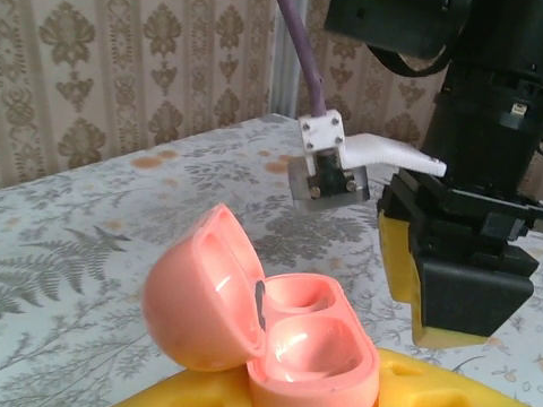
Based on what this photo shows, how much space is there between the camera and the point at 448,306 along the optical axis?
0.689 ft

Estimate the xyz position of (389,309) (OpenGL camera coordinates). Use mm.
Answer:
(106, -95, -385)

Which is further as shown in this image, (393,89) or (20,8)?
(393,89)

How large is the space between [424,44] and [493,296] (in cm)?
12.7

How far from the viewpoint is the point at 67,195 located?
52.2 cm

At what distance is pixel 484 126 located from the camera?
0.208 m

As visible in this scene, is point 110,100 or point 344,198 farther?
point 110,100

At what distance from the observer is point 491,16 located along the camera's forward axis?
0.201 m

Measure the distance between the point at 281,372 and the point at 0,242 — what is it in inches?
17.40

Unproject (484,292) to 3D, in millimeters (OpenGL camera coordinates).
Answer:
(104, -43, -206)

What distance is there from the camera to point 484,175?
0.214m

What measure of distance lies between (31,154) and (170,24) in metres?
0.263

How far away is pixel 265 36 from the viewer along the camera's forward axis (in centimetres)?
82.4

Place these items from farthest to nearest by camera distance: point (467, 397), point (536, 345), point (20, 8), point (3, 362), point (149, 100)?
point (149, 100), point (20, 8), point (536, 345), point (3, 362), point (467, 397)

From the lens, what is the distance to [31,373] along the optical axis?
0.993ft

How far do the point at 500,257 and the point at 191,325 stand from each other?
18.9 centimetres

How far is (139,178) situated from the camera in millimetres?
578

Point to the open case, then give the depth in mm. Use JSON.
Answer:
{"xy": [279, 334], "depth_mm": 77}
